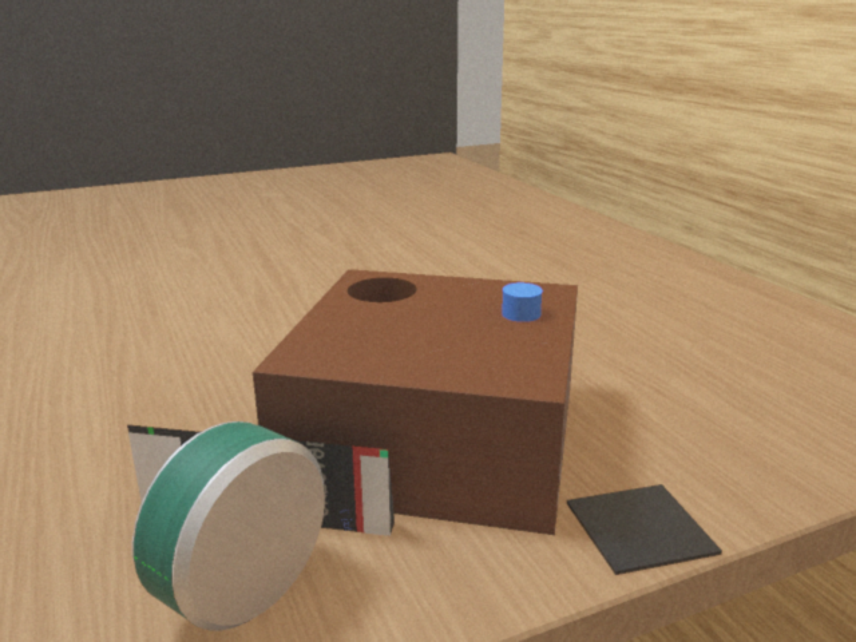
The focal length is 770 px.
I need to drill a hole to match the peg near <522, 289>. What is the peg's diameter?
About 0.9 inches
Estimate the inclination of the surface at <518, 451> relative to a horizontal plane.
About 90 deg
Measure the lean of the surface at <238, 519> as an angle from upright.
About 0 deg
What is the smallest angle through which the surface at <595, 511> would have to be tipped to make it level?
About 0 deg
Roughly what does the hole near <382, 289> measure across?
About 1.8 inches
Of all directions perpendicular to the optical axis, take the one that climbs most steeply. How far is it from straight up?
About 23 deg
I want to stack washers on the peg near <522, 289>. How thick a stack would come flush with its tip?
About 0.6 inches
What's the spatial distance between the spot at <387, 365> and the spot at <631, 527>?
About 6.0 inches
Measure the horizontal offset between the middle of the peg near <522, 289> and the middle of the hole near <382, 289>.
About 3.8 inches
